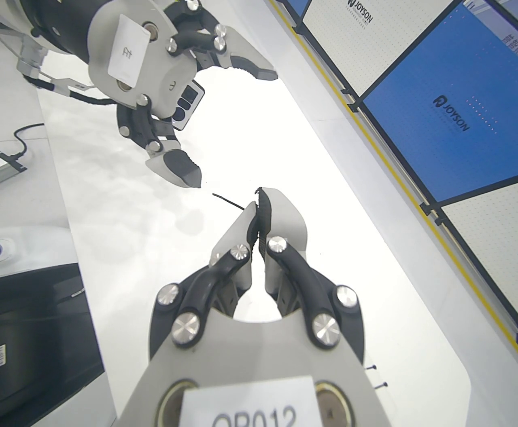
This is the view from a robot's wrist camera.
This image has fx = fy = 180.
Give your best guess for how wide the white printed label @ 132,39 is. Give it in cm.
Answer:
Around 2.2 cm
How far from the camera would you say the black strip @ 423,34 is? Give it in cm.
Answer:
Around 161.3 cm
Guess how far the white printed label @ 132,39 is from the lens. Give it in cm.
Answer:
Around 12.6 cm
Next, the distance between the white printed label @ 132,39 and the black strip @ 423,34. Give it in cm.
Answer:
Around 254.0 cm
